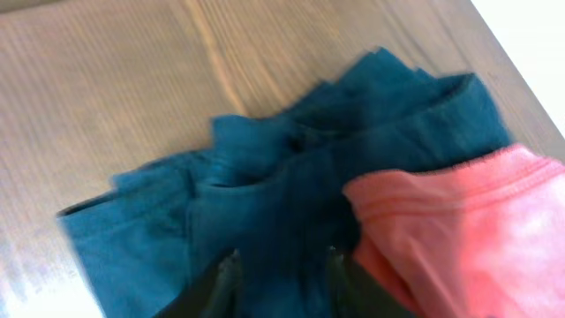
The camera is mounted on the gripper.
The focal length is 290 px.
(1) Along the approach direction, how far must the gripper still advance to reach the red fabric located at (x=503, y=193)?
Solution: approximately 58 millimetres
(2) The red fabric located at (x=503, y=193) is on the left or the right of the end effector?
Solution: right
